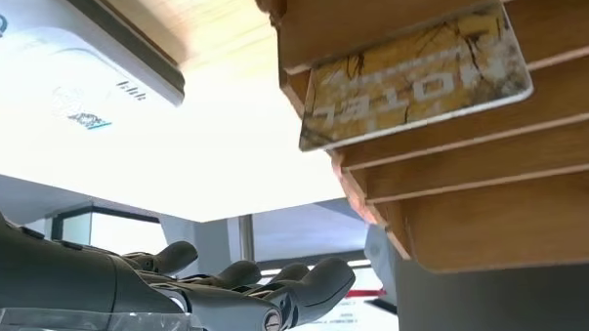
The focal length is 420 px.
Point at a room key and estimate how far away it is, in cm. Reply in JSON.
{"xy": [417, 76], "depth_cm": 10.1}
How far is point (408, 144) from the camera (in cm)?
15.2
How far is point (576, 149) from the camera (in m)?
0.146
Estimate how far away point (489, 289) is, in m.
0.231
